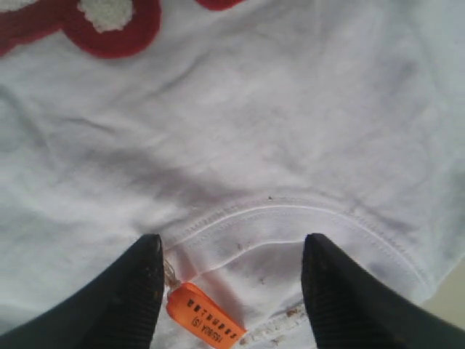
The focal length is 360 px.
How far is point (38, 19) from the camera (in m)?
0.126
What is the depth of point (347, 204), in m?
0.170
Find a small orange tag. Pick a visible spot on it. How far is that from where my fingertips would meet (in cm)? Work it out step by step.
Where the fingertips would meet: at (236, 259), depth ~ 12.0 cm
Small orange tag: at (201, 318), depth ~ 14.3 cm
Ahead = object depth - fingertip depth = 14.3 - 12.0 = 2.3 cm
Right of the fingertips ~ -1.3 cm
Down from the fingertips ~ 2.9 cm
Total distance = sqrt(ahead**2 + right**2 + down**2) = sqrt(2.3**2 + (-1.3)**2 + 2.9**2) = 3.9 cm
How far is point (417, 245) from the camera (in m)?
0.183
